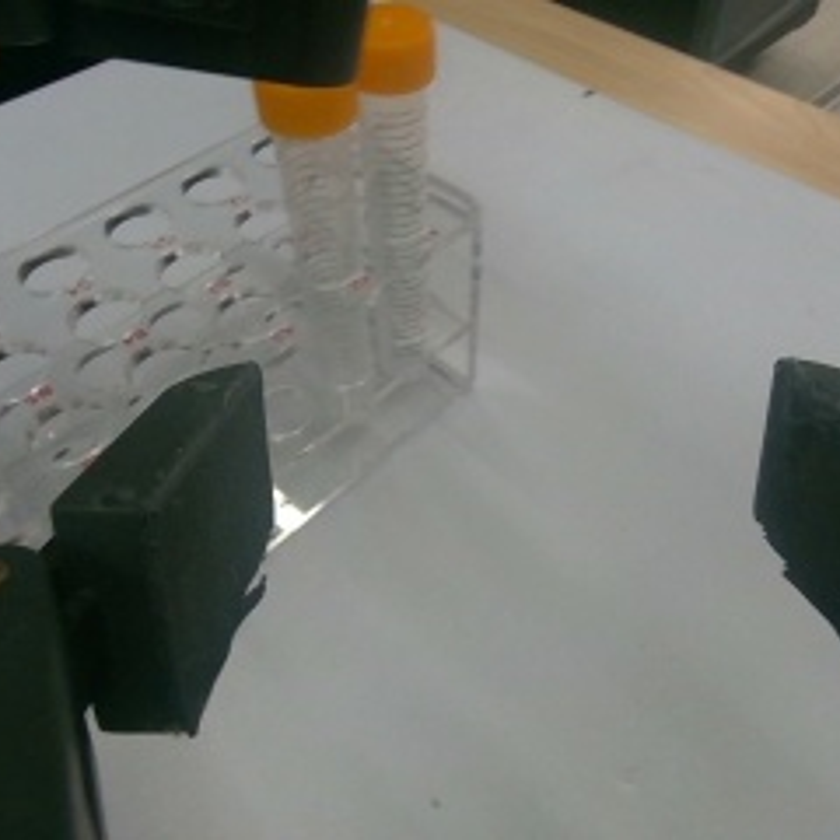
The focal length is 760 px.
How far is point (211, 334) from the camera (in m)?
0.178
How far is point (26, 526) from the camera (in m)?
0.145
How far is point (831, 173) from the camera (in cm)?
37.0
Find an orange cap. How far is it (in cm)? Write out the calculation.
Pixel: (306, 113)
Edge pixels: (259, 109), (354, 113)
Size in pixels = sqrt((354 - 259)**2 + (113 - 109)**2) = 95 px
Real size ~ 1.8 cm
Distance = focal length * real size / size in pixels = 760 * 1.8 / 95 = 14.4 cm
